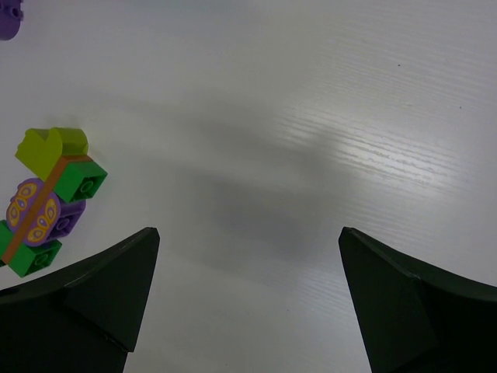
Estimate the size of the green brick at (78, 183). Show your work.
True size ~ 4.2 cm
Opposite edges: (67, 202), (92, 162)
Size in the image = sqrt((92 - 67)**2 + (202 - 162)**2) = 47 px
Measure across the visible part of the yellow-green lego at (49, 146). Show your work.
True size ~ 5.4 cm
Opposite edges: (24, 163), (76, 129)
Size in the image = sqrt((76 - 24)**2 + (163 - 129)**2) = 62 px
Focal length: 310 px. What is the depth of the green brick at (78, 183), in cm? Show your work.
Distance from the camera = focal length * true size / size in the image = 310 * 4.2 / 47 = 27.7 cm
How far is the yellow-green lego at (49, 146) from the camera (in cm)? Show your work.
Distance from the camera = focal length * true size / size in the image = 310 * 5.4 / 62 = 27.0 cm
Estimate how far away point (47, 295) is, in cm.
7.0
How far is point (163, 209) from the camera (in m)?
0.281
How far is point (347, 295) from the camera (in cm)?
25.6
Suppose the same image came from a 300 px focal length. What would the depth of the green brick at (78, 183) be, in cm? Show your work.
Distance from the camera = focal length * true size / size in the image = 300 * 4.2 / 47 = 26.8 cm
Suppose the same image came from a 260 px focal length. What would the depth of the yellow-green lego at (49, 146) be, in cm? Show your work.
Distance from the camera = focal length * true size / size in the image = 260 * 5.4 / 62 = 22.6 cm
